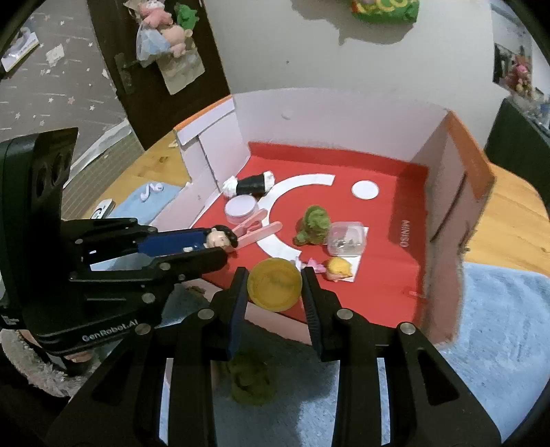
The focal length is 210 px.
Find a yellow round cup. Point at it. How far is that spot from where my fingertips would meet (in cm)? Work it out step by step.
Where the fingertips would meet: at (274, 277), depth ≈ 12.9 cm
Yellow round cup: at (275, 287), depth ≈ 11.3 cm
Forward = object depth - fingertip depth = 11.3 - 12.9 = -1.6 cm
Right of the fingertips ≈ 0.0 cm
Down from the fingertips ≈ 0.1 cm
Straight-line distance = sqrt(forward^2 + right^2 + down^2) = sqrt((-1.6)^2 + 0.0^2 + 0.1^2) = 1.6 cm
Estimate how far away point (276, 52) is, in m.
1.027
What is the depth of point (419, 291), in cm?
14.0
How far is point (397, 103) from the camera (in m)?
0.174
